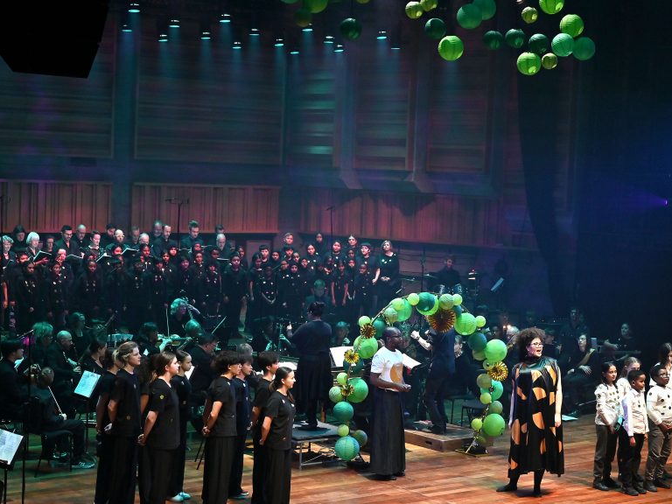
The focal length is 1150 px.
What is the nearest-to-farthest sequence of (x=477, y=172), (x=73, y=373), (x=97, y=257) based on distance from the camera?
(x=73, y=373), (x=97, y=257), (x=477, y=172)

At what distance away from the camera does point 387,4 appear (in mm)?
22131

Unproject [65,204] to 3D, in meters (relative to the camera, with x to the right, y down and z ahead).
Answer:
(-5.15, -0.91, 22.01)

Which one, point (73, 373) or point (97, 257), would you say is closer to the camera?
point (73, 373)

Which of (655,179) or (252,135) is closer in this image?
(655,179)

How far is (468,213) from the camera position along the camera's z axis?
22332 mm

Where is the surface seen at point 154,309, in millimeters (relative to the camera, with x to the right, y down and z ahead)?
(-2781, 878, 17705)

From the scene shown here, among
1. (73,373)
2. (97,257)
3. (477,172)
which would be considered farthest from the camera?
(477,172)

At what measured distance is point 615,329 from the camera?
19.1m

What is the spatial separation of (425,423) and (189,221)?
1080 centimetres

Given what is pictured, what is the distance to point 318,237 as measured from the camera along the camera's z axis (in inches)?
858

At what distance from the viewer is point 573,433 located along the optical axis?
14.3 metres

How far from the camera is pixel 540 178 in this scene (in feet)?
66.4

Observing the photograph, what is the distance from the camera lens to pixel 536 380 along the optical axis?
1100cm

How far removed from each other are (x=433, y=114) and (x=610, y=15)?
4.09 meters

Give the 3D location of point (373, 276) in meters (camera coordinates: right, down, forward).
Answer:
(0.63, 0.41, 19.62)

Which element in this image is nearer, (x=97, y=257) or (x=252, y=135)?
(x=97, y=257)

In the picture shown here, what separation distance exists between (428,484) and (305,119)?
534 inches

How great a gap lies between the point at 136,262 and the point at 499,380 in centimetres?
674

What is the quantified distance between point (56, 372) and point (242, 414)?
295 cm

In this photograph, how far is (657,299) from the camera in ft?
62.4

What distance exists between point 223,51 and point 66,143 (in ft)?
12.1

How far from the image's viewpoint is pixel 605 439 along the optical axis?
1139cm
